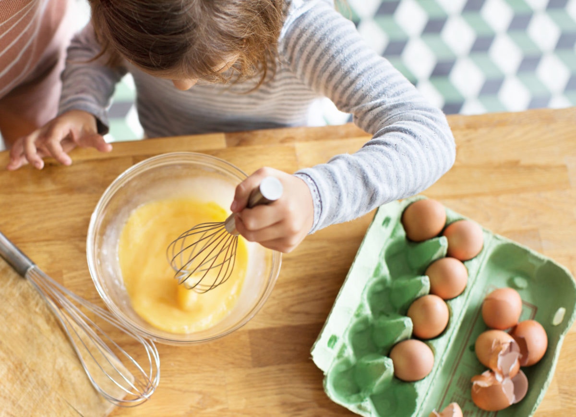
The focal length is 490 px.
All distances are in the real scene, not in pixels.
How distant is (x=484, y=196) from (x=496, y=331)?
0.69 feet

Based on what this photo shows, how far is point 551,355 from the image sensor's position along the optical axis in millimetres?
705

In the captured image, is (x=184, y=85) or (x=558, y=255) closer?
(x=184, y=85)

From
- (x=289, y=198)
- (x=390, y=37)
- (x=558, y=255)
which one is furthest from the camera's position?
(x=390, y=37)

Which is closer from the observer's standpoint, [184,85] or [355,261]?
[184,85]

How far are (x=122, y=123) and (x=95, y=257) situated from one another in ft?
2.72

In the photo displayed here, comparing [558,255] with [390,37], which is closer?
[558,255]

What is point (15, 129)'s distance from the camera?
100 centimetres

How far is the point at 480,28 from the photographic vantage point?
1.52m

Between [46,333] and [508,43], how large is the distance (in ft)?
4.89

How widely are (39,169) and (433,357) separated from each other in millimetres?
633

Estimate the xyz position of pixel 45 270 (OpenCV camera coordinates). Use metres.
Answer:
(-0.35, 0.09, 0.70)

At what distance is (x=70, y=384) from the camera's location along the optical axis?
653 millimetres

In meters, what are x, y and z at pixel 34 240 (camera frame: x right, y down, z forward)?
(-0.37, 0.05, 0.71)

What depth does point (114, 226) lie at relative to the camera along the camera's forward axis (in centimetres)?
71

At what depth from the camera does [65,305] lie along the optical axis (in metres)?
0.67

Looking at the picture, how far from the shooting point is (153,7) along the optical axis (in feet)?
1.52

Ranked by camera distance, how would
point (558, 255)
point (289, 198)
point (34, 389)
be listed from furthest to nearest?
point (558, 255), point (34, 389), point (289, 198)

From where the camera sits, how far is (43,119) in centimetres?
99

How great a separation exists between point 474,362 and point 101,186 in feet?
2.02

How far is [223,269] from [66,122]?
332mm

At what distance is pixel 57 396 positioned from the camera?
0.64 meters

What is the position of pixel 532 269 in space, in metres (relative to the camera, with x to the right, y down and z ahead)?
(0.38, 0.09, 0.76)
